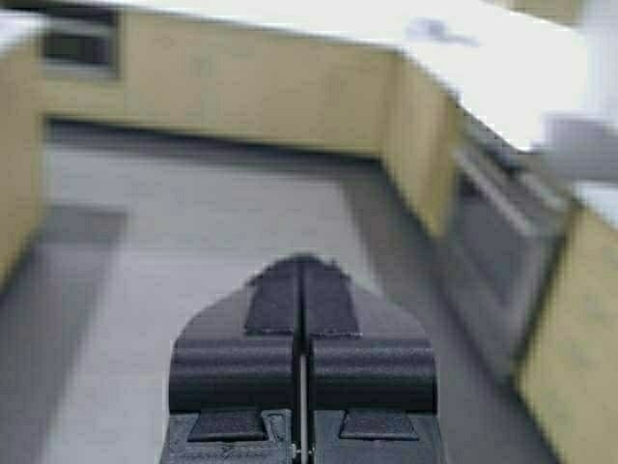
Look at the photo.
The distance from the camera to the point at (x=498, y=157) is 6.9 feet.
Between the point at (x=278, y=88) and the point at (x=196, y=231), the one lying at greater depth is the point at (x=278, y=88).
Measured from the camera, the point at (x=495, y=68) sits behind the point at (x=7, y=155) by 3.7 feet.
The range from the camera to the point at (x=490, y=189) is 7.0 feet.
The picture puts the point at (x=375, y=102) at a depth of 11.5 feet.
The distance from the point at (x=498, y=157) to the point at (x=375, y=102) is 4.9 feet.
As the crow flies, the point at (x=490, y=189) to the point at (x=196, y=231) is 4.0 feet.
